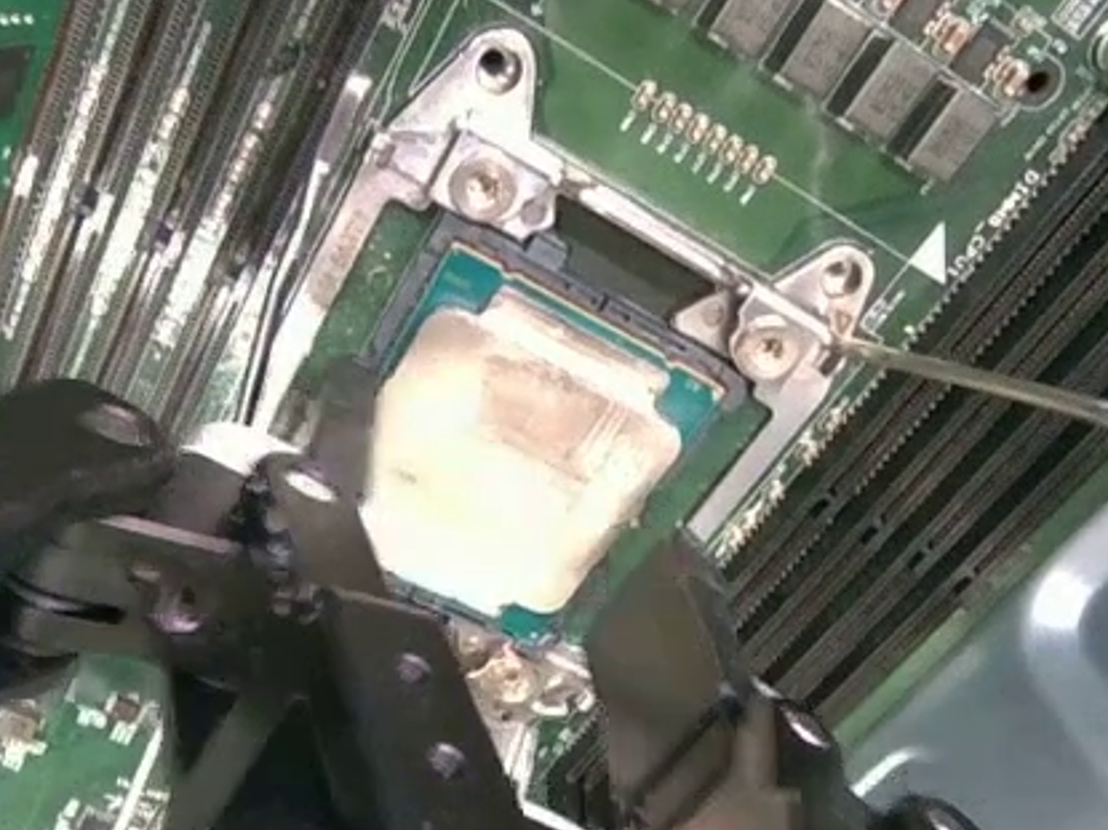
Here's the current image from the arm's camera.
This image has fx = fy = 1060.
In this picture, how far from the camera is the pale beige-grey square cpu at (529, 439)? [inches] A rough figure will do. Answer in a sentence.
The pale beige-grey square cpu at (529, 439) appears at a camera distance of 6 inches.
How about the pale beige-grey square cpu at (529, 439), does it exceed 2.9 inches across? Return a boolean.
false
